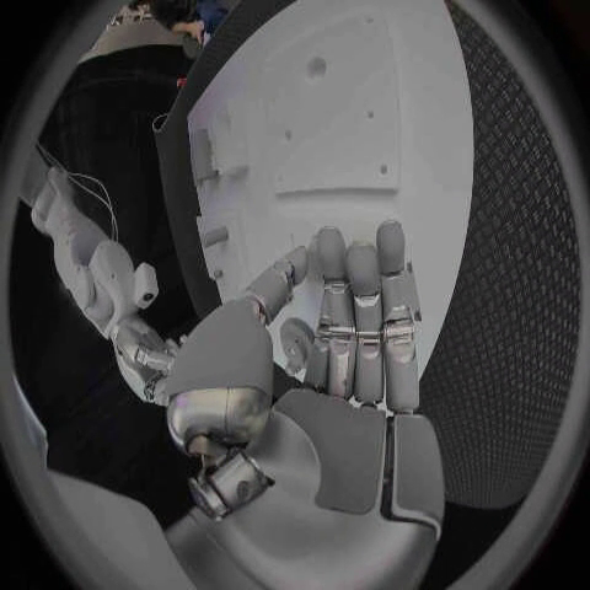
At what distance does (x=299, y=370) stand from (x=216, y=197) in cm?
24.3

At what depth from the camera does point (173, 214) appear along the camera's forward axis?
407mm

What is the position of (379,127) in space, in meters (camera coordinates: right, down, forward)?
(0.053, -0.089, 0.082)

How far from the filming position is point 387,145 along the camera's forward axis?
8.4 cm

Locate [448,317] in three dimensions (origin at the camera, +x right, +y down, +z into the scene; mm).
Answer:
(117, 14, 99)

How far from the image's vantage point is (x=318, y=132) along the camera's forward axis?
105 mm

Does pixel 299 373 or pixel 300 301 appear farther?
pixel 299 373

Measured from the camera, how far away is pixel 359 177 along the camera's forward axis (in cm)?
10.2

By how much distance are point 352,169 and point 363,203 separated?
0.022m

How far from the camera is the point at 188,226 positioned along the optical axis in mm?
355

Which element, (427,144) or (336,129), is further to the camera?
(336,129)

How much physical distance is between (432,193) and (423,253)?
35mm

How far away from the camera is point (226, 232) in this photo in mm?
210

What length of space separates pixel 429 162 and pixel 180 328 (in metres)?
1.511

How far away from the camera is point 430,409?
0.131m

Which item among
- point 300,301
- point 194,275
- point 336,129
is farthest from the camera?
point 194,275

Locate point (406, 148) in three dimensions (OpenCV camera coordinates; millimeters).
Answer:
(72, -79, 81)

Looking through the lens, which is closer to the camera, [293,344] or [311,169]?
[311,169]

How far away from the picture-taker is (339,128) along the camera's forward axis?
96mm

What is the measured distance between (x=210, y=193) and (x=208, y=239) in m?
0.087

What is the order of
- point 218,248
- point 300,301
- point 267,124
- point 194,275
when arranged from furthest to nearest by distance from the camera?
point 194,275 → point 218,248 → point 300,301 → point 267,124

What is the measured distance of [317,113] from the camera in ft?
0.327

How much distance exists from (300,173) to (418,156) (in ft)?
0.299
